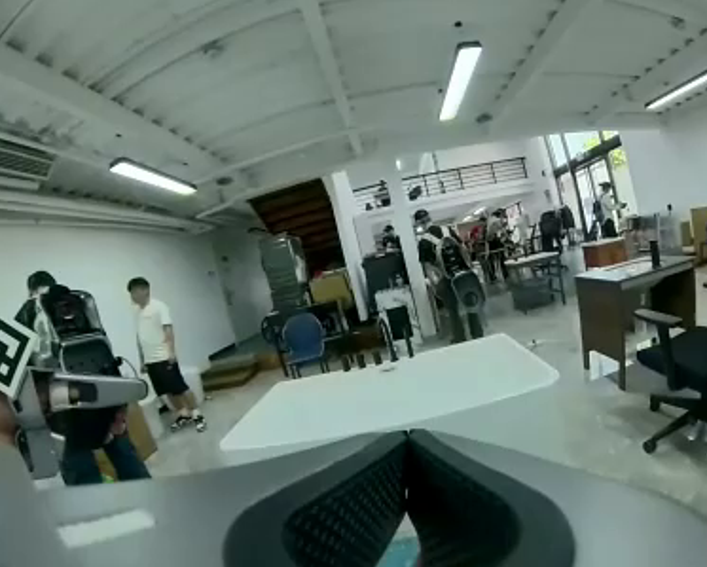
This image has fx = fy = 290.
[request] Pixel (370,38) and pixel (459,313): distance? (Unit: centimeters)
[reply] 279
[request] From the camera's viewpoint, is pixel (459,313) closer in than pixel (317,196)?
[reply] Yes.
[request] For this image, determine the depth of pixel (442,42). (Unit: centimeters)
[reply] 197
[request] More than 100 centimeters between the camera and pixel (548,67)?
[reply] Yes.
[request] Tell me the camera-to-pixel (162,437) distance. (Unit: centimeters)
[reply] 274
